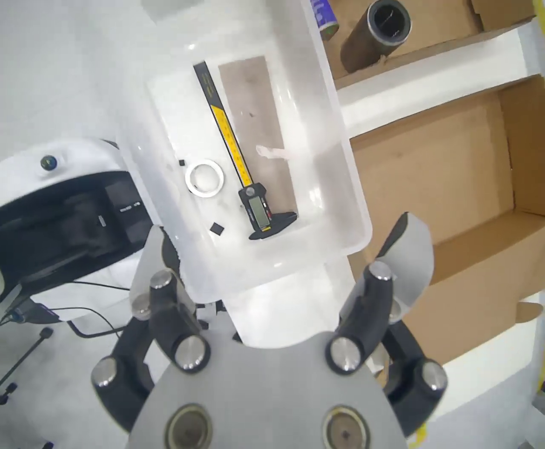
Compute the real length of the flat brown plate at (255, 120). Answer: around 19.8 cm
